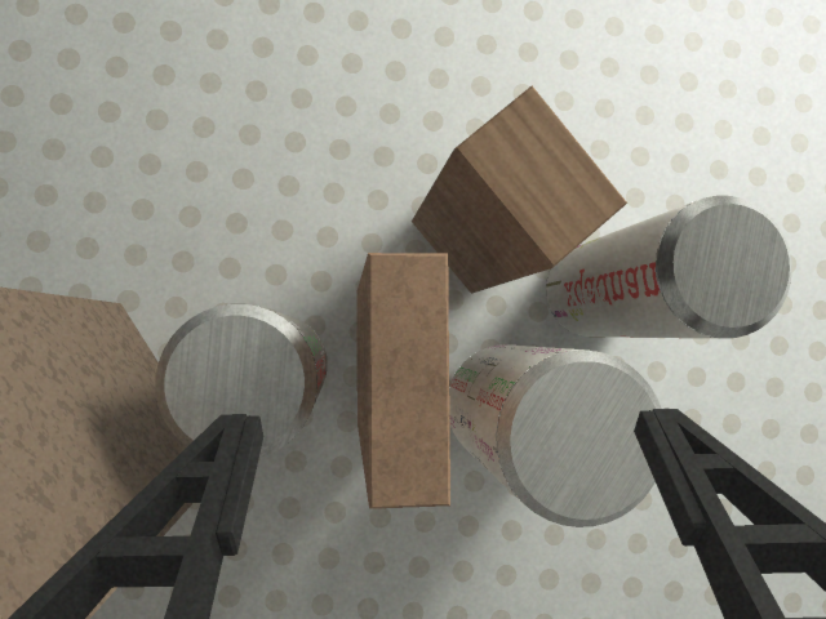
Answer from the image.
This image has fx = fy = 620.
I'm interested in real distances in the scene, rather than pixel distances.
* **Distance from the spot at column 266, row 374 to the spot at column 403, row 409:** 55 mm
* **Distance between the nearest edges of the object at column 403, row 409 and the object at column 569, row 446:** 26 mm
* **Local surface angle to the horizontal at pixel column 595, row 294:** 90°
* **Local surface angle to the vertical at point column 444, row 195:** 0°
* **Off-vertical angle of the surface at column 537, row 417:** 90°
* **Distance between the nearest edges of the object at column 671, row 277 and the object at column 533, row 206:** 20 mm
